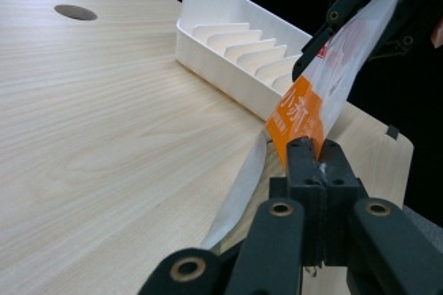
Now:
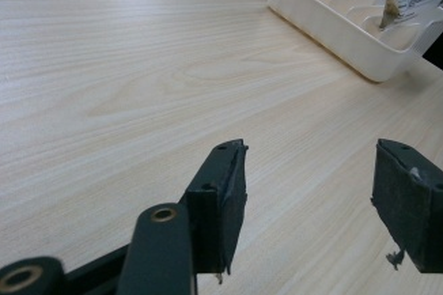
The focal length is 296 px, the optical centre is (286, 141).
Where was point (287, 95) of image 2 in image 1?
[195, 172]
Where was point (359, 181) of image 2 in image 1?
hidden
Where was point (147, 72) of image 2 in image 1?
[11, 177]
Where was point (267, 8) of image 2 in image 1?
[175, 62]
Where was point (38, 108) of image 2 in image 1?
out of view
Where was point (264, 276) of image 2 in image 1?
out of view
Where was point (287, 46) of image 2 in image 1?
[197, 108]
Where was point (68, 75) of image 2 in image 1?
out of view
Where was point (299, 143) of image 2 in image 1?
[207, 233]
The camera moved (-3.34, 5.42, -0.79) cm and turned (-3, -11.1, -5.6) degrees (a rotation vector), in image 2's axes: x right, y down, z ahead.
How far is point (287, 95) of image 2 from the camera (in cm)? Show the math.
In image 1: (195, 172)
Lens distortion: small
Corrected for the turn = (195, 172) rotated by (3, 11.1, 5.6) degrees = (253, 150)
Shift in y = 150 − 95 = 55 px
Pixels from centre = 150 − 141 = 9 px
Depth = (focal length × move down − pixels from centre × move ahead) / shift = (296 × 5.42 − 9 × (-0.79)) / 55 = (1604.32 − (-7.11)) / 55 = 1611.43 / 55 = 29.3 cm
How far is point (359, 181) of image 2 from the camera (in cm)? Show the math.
In image 1: hidden, so can't triangulate
Estimated depth ≈ 24.3 cm
